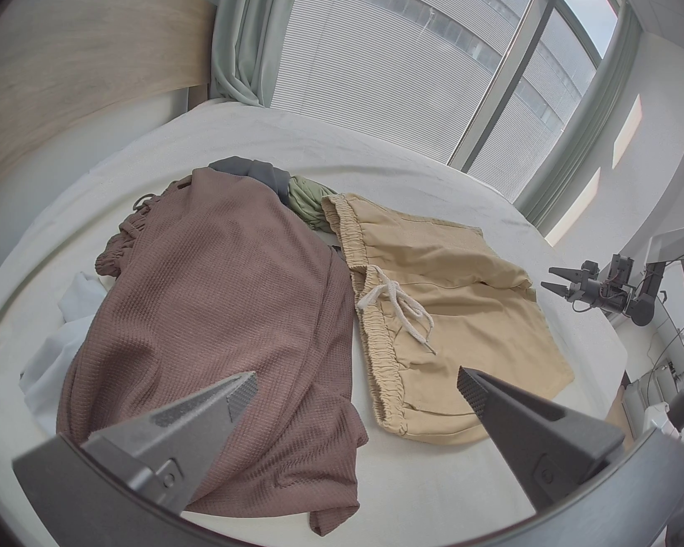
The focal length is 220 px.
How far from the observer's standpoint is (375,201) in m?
0.46

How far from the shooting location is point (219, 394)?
0.07 metres

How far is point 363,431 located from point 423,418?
60 millimetres

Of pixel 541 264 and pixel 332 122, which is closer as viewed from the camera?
pixel 541 264

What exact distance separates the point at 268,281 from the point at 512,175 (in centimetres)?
199.8

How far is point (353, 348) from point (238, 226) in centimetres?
17.6

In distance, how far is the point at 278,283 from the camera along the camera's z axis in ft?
0.66

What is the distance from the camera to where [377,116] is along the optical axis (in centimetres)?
109.1

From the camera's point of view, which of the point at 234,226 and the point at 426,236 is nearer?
the point at 234,226

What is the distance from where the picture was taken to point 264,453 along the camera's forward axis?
12.2 cm

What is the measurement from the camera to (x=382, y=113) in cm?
108.0

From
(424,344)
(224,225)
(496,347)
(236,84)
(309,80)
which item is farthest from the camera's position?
(309,80)

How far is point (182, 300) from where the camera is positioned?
0.14 m

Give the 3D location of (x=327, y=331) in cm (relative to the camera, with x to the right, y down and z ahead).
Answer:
(-1.4, 5.4, 19.6)

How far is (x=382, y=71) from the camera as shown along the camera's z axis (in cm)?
89.2

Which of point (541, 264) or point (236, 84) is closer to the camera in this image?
point (541, 264)

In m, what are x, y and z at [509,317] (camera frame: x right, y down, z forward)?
(0.321, 0.088, 0.341)

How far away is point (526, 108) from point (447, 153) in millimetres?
698

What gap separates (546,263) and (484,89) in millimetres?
1224

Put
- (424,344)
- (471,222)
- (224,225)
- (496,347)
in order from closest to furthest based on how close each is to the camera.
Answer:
(224,225), (424,344), (496,347), (471,222)

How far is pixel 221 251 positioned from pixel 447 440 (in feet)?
0.92

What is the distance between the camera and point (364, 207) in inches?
12.52

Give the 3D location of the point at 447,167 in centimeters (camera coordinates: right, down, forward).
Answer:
(65.3, -65.8, 115.9)
